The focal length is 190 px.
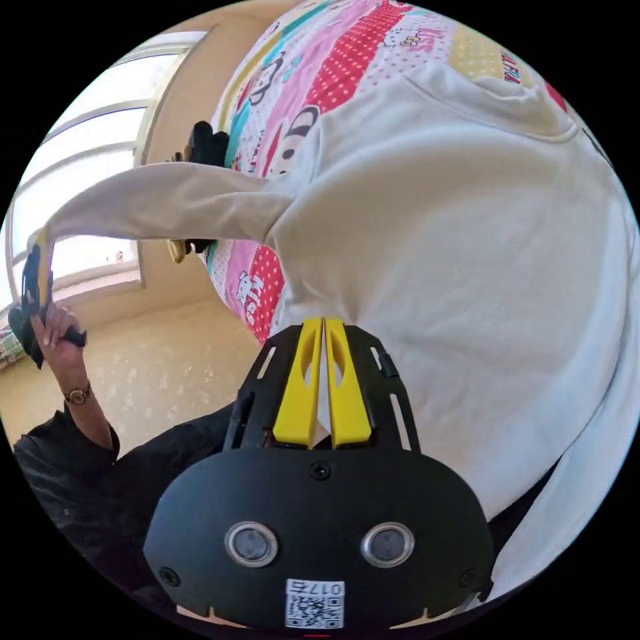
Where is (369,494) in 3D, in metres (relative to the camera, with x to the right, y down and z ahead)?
(0.014, 0.045, 0.038)

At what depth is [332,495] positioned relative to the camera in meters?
0.038

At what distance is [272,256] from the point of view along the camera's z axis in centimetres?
27.6

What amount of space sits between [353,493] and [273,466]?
0.079 ft

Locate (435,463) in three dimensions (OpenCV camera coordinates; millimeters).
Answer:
(37, 43, 43)

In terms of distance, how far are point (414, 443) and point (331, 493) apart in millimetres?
36

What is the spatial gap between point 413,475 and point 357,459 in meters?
0.018

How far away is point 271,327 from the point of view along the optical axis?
0.306 metres

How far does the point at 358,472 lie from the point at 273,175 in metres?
0.353

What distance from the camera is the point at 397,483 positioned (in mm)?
40

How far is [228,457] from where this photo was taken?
0.150 ft

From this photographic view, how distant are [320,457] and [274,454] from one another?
1.4cm

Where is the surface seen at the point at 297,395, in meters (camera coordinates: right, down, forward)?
(-0.009, 0.027, 0.073)

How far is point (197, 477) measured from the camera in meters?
0.038

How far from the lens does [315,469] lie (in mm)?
46

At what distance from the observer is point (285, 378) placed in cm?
8.0

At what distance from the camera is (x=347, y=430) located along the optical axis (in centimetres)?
6.1

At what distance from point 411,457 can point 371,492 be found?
1.7 centimetres
